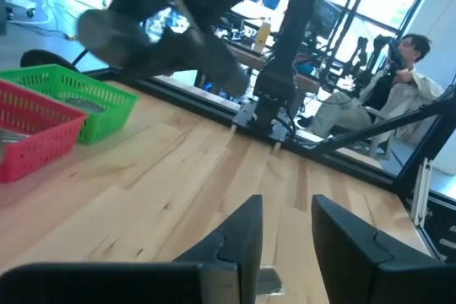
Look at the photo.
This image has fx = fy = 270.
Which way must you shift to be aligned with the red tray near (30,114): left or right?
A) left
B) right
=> A) left
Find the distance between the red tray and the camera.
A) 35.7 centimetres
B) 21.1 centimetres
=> A) 35.7 centimetres
